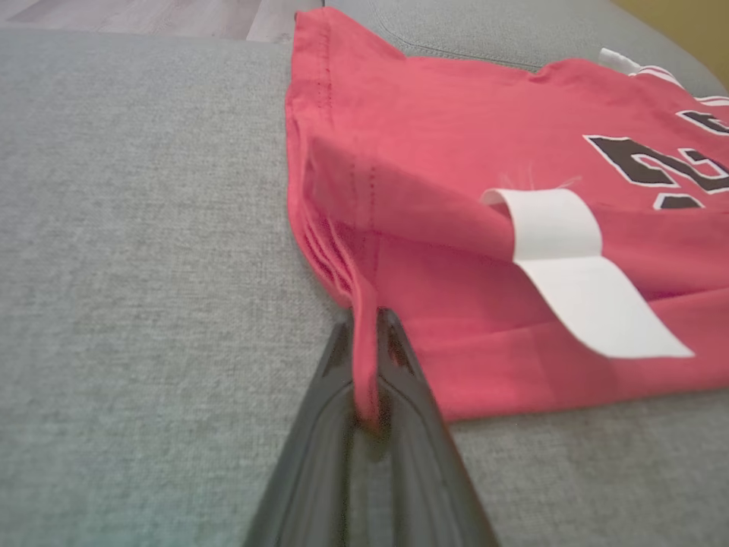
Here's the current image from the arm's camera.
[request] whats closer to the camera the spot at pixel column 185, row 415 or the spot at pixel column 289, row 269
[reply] The spot at pixel column 185, row 415.
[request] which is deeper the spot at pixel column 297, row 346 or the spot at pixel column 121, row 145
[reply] The spot at pixel column 121, row 145.
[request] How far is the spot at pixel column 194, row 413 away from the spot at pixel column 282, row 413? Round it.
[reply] ~0.02 m.
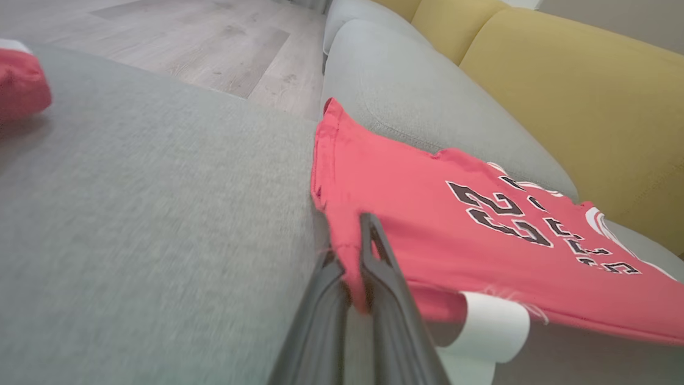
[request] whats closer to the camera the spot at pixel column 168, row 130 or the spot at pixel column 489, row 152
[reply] The spot at pixel column 168, row 130.
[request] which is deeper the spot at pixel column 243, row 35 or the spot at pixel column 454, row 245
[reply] The spot at pixel column 243, row 35.
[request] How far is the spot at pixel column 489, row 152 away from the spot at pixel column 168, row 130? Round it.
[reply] ~0.53 m.
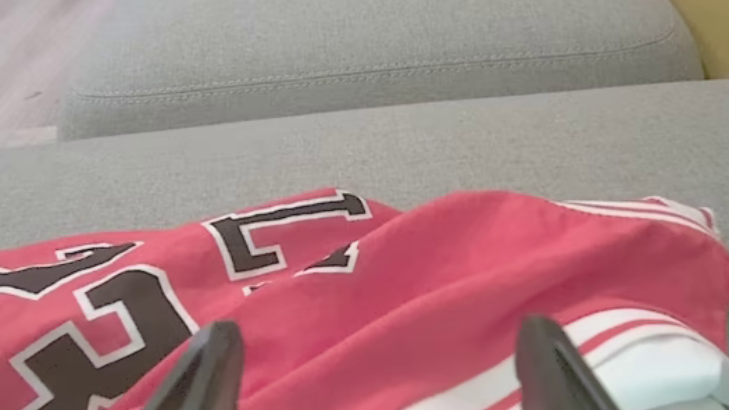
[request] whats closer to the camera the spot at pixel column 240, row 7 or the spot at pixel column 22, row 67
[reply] The spot at pixel column 240, row 7.
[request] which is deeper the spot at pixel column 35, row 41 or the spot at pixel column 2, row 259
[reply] The spot at pixel column 35, row 41.
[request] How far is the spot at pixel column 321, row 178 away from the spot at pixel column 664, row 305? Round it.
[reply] ~0.18 m.
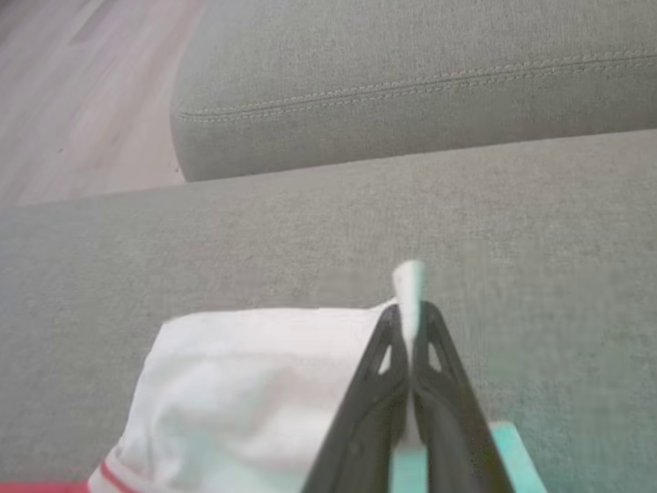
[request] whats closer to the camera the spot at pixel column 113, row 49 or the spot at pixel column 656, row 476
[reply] The spot at pixel column 656, row 476.
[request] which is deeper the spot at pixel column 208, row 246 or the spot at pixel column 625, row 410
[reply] The spot at pixel column 208, row 246.
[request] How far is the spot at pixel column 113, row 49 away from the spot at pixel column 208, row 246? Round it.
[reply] ~1.43 m.
